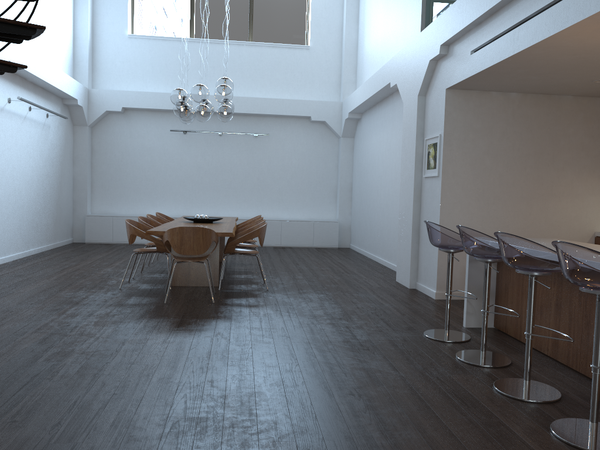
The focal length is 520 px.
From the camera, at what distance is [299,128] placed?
39.7 feet

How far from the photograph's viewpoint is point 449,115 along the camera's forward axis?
6134 mm

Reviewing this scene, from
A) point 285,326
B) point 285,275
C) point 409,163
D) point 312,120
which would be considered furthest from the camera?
point 312,120

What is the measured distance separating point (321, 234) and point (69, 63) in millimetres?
6504

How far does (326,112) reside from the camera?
38.9 ft

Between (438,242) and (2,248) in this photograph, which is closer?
(438,242)

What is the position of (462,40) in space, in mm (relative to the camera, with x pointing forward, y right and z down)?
(5683, 1772, -2016)

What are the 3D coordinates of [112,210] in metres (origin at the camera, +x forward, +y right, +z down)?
(11.75, -4.25, -0.34)

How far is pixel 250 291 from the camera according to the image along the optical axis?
6384mm

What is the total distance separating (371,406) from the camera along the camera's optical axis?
3006 millimetres

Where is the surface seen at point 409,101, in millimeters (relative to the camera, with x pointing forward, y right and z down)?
(7097, 1501, -1693)

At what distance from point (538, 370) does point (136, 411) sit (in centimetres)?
276

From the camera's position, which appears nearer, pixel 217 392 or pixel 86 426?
pixel 86 426

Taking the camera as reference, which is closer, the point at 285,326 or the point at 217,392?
the point at 217,392

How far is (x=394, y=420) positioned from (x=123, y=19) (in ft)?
37.0

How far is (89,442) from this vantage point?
8.12 feet

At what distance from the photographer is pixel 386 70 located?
8302mm

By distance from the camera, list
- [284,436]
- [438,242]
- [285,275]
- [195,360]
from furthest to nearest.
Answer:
1. [285,275]
2. [438,242]
3. [195,360]
4. [284,436]

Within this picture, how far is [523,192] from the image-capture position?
630cm

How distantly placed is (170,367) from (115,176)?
9.02m

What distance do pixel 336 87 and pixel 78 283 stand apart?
775 cm

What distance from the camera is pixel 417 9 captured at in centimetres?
687

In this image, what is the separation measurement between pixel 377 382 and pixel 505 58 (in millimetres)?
3184
